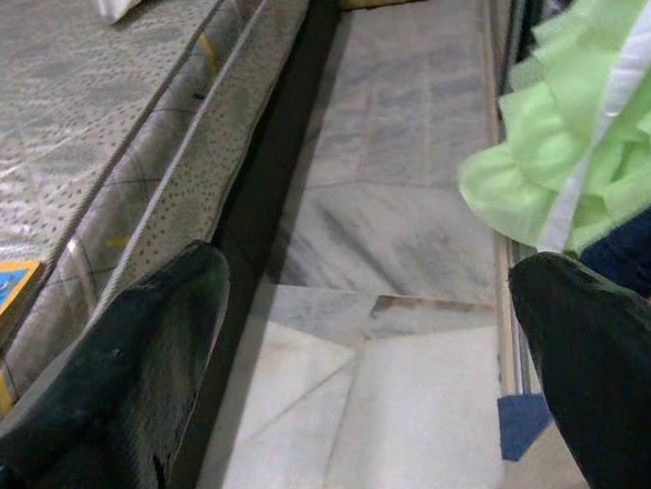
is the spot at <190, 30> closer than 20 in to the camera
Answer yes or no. No
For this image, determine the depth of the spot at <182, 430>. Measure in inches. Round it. 3 in
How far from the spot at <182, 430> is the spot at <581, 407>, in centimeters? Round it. 7 cm
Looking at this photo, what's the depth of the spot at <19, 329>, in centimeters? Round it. 46 cm
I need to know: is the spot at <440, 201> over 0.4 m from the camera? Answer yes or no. Yes
